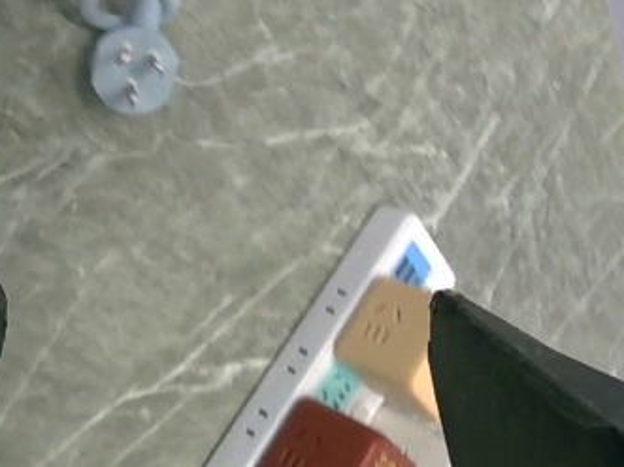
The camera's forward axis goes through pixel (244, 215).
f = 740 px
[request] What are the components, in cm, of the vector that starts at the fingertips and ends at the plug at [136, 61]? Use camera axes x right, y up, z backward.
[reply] (-3.8, 8.1, -15.4)
